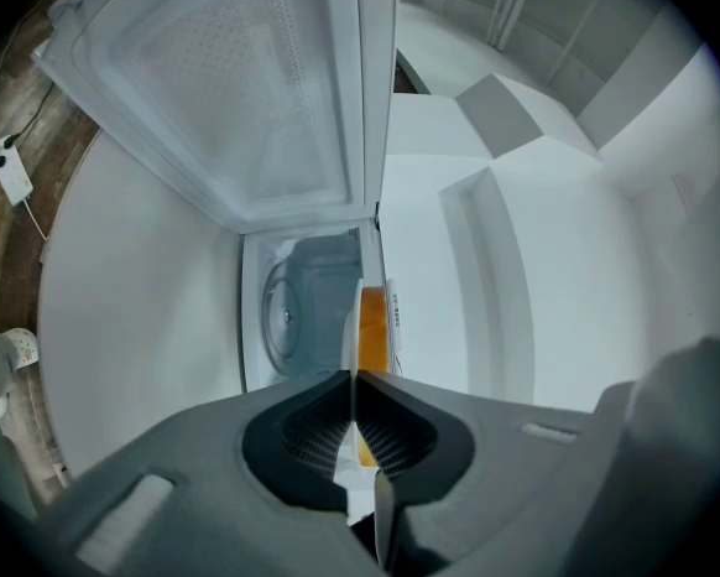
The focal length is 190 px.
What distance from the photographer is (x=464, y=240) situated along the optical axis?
2.161 ft

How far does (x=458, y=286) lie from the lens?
0.634 metres

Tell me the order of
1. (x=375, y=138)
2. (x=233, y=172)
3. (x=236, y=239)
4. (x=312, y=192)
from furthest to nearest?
(x=236, y=239) → (x=312, y=192) → (x=233, y=172) → (x=375, y=138)

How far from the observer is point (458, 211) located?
677 mm

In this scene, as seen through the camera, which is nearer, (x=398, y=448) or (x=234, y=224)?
(x=398, y=448)

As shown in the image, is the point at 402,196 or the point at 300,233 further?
the point at 402,196

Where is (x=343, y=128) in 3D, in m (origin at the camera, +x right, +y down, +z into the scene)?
(-0.014, -0.140, 0.132)

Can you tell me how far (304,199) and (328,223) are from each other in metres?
0.061

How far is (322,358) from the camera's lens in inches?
20.55

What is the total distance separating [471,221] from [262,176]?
30.08 inches

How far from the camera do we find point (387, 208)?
67.9 centimetres

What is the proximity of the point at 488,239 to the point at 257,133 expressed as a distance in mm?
790

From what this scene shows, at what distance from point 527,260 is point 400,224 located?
17.94 inches

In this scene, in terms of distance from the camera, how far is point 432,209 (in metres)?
0.678

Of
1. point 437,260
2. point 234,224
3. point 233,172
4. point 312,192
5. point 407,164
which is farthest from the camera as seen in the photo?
point 437,260

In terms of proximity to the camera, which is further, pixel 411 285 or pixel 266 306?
pixel 411 285

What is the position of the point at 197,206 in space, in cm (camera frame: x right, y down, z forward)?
(-22.3, -11.1, 19.3)

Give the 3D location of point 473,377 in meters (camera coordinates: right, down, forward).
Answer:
(0.410, 0.324, 0.586)

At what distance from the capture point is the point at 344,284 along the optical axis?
1.833ft

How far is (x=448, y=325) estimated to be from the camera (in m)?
0.615

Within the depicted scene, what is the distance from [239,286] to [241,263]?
0.143 ft

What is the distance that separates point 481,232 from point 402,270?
38.1 cm

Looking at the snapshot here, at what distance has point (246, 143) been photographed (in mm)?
136
